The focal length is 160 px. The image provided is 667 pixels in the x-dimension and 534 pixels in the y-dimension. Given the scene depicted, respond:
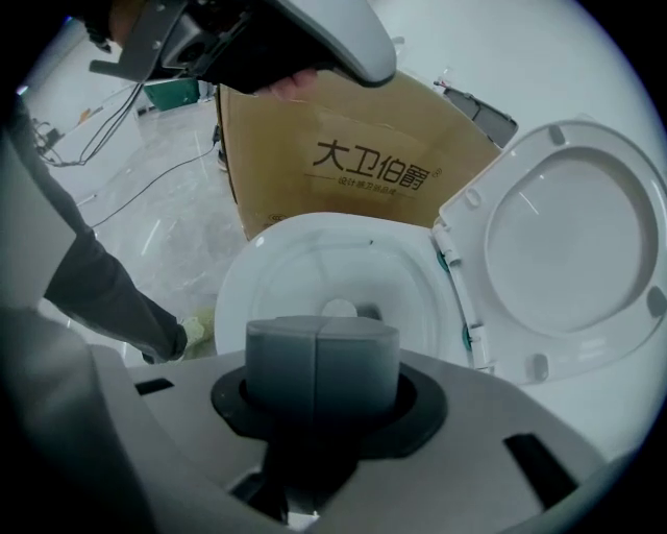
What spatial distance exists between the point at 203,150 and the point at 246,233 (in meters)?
0.95

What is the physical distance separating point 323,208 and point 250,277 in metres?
0.36

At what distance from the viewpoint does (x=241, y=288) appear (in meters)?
0.19

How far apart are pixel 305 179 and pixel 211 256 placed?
475 millimetres

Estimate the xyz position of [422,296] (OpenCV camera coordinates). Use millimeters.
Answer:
(195, 70, 315)

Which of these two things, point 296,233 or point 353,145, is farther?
point 353,145

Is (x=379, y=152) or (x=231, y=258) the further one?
(x=231, y=258)

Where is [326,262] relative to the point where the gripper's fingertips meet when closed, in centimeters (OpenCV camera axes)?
(-0.7, -5.8, 21.6)

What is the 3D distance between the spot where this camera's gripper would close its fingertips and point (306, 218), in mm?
202

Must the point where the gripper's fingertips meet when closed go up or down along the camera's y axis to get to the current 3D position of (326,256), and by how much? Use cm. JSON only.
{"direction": "up", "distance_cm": 7.1}

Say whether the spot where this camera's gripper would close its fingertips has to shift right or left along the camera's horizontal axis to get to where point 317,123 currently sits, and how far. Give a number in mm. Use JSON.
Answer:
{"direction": "left", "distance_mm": 28}

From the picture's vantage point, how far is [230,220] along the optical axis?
613 millimetres

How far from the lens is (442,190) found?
445mm

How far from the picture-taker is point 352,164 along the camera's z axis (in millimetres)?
365

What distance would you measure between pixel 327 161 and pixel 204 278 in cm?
58.0

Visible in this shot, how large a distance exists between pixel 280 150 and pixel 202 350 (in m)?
0.62

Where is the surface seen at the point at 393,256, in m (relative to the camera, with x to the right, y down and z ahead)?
(0.131, -0.019, 0.331)

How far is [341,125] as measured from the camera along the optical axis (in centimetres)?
27.8

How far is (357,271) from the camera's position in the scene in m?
0.35

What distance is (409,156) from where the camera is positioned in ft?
1.14

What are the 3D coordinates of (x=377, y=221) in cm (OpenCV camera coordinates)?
(8.9, -8.7, 30.4)

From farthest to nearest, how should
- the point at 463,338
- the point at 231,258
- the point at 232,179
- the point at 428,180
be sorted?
the point at 231,258 > the point at 428,180 > the point at 232,179 > the point at 463,338

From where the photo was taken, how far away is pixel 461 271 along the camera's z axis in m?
0.26

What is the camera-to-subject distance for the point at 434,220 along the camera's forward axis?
1.924ft

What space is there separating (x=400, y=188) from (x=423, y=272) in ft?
0.96

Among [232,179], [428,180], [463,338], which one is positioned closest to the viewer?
[463,338]

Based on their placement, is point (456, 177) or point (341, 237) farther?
point (456, 177)
